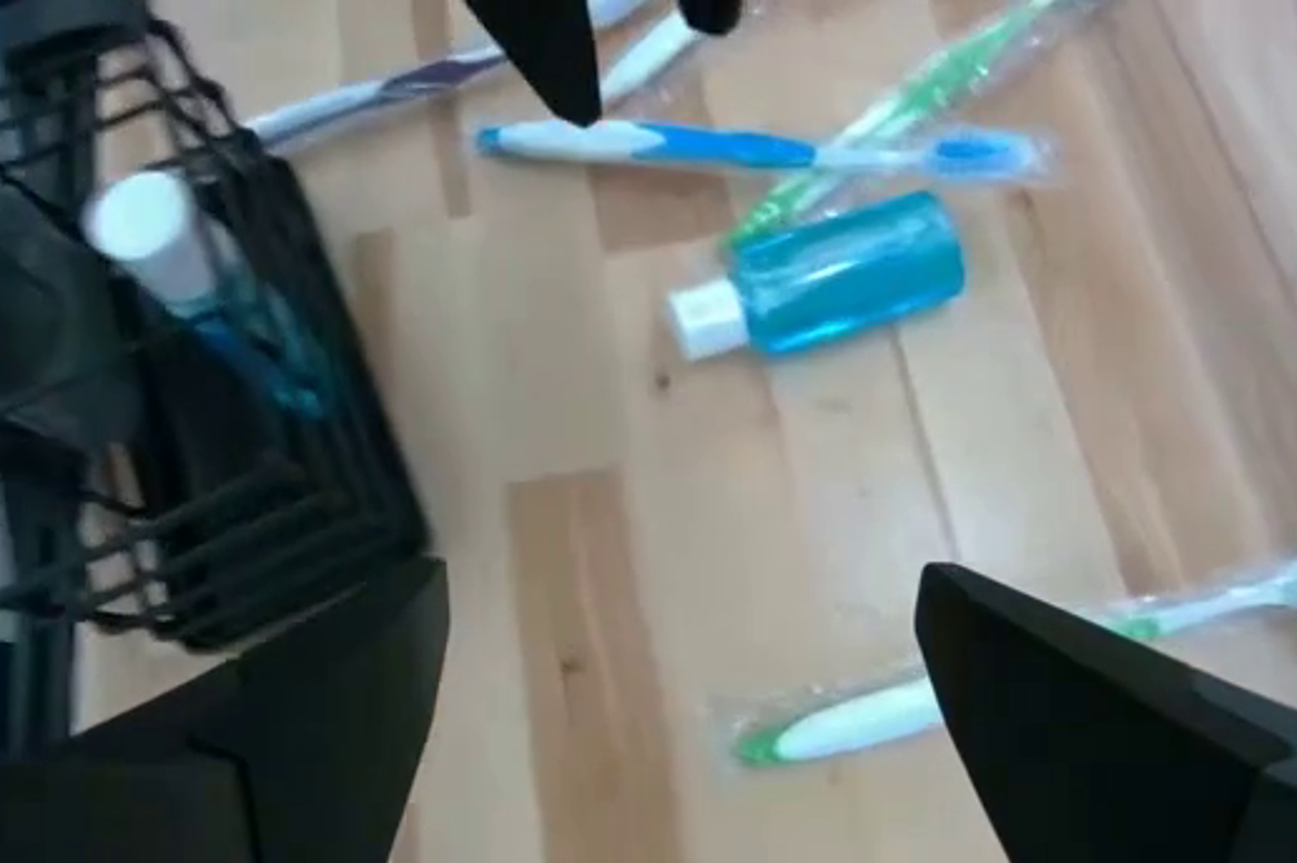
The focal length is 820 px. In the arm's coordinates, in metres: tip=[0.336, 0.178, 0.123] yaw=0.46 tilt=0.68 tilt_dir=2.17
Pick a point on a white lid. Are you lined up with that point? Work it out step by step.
White lid: pixel (703, 309)
Spot straight below the gripper: (693, 660)
Offset right in the picture ≈ 0.006 m
Offset up in the picture ≈ 0.102 m
Picture right, in the arm's axes = (cos(yaw), sin(yaw)) = (cos(0.46), sin(0.46)) = (0.896, 0.444)
Picture up, in the arm's axes = (-sin(yaw), cos(yaw)) = (-0.444, 0.896)
Move = offset right × picture right + offset up × picture up = 0.006 × (0.896, 0.444) + 0.102 × (-0.444, 0.896) = (-0.040, 0.094) m
New position = tip + move = (0.336, 0.178) + (-0.040, 0.094) = (0.296, 0.272) m
Distance to move = √((-0.040)² + 0.094²) = 0.102 m
Lined up (within 0.02 m)? 0.102 ≥ 0.02, so no
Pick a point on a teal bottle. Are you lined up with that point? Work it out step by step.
Teal bottle: pixel (826, 279)
Spot straight below the gripper: (693, 660)
Offset right in the picture ≈ 0.043 m
Offset up in the picture ≈ 0.112 m
Picture right, in the arm's axes = (cos(yaw), sin(yaw)) = (cos(0.46), sin(0.46)) = (0.896, 0.444)
Picture up, in the arm's axes = (-sin(yaw), cos(yaw)) = (-0.444, 0.896)
Move = offset right × picture right + offset up × picture up = 0.043 × (0.896, 0.444) + 0.112 × (-0.444, 0.896) = (-0.011, 0.119) m
New position = tip + move = (0.336, 0.178) + (-0.011, 0.119) = (0.325, 0.297) m
Distance to move = √((-0.011)² + 0.119²) = 0.120 m
Lined up (within 0.02 m)? 0.120 ≥ 0.02, so no
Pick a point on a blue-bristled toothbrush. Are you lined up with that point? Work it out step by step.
Blue-bristled toothbrush: pixel (972, 154)
Spot straight below the gripper: (693, 660)
Offset right in the picture ≈ 0.088 m
Offset up in the picture ≈ 0.146 m
Picture right, in the arm's axes = (cos(yaw), sin(yaw)) = (cos(0.46), sin(0.46)) = (0.896, 0.444)
Picture up, in the arm's axes = (-sin(yaw), cos(yaw)) = (-0.444, 0.896)
Move = offset right × picture right + offset up × picture up = 0.088 × (0.896, 0.444) + 0.146 × (-0.444, 0.896) = (0.014, 0.170) m
New position = tip + move = (0.336, 0.178) + (0.014, 0.170) = (0.350, 0.348) m
Distance to move = √(0.014² + 0.170²) = 0.171 m
Lined up (within 0.02 m)? 0.171 ≥ 0.02, so no
